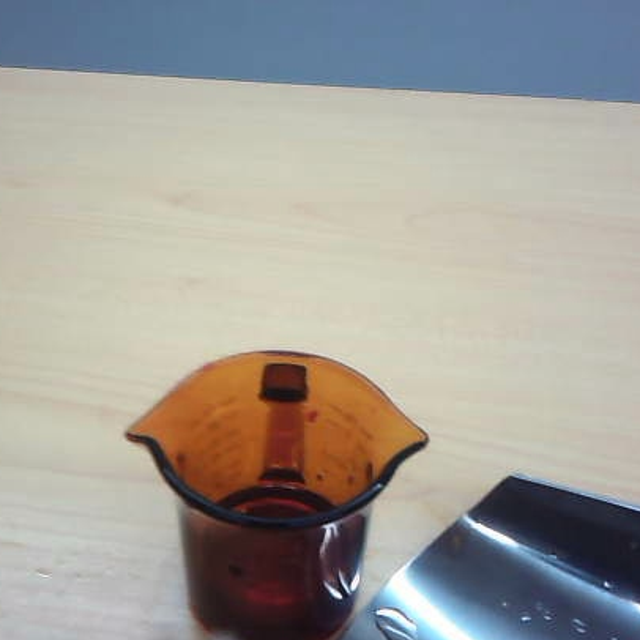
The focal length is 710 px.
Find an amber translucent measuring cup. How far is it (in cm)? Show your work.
Pixel: (276, 445)
Endpoints: (197, 617), (313, 355)
Size in the image = sqrt((313 - 197)^2 + (617 - 355)^2) = 287 px
Real size ≈ 7.8 cm
Distance from the camera = focal length * real size / size in the image = 710 * 7.8 / 287 = 19.3 cm
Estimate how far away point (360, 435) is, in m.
0.182
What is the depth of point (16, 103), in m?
0.505
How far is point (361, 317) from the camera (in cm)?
30.9
